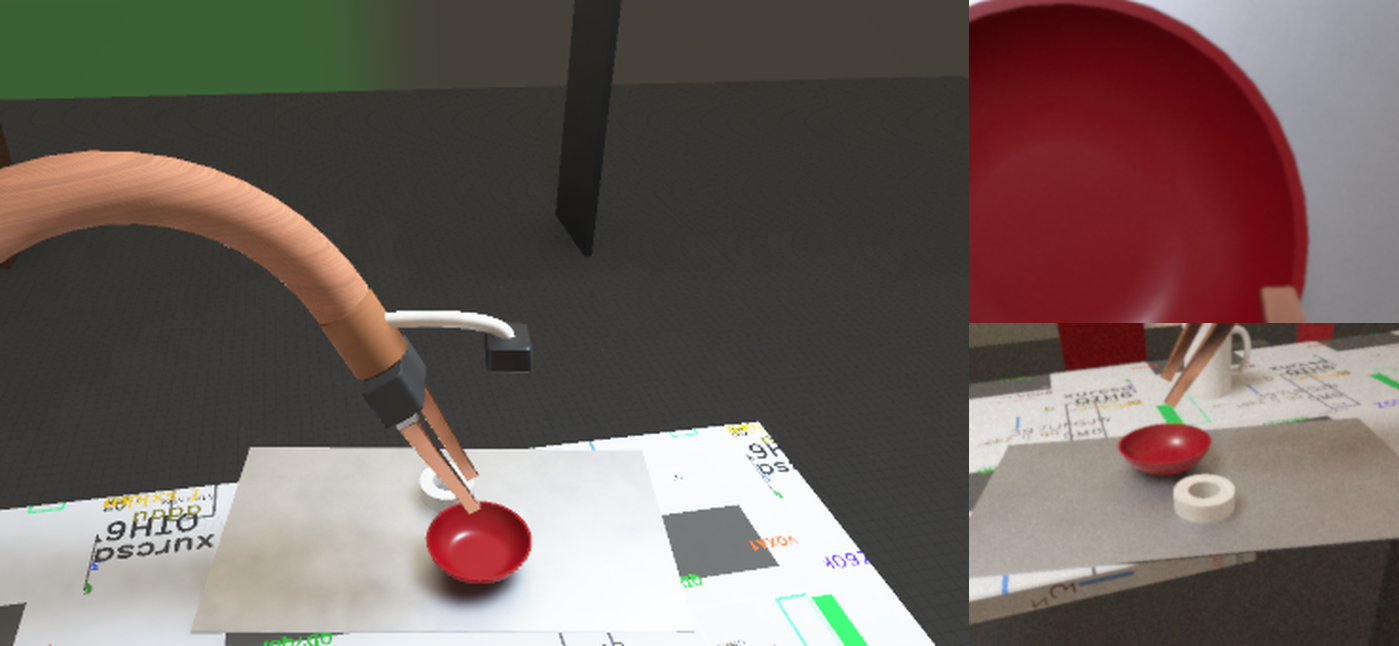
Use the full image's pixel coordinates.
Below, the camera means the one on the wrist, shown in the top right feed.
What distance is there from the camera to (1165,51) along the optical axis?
215 mm

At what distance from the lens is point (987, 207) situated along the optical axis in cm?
22.4

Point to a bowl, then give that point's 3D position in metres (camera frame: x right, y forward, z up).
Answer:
(1059,218), at (-0.029, 0.228, -0.013)

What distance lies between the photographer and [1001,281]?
0.225 metres

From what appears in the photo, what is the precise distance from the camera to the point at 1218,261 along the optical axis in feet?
0.752

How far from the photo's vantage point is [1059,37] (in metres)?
0.215
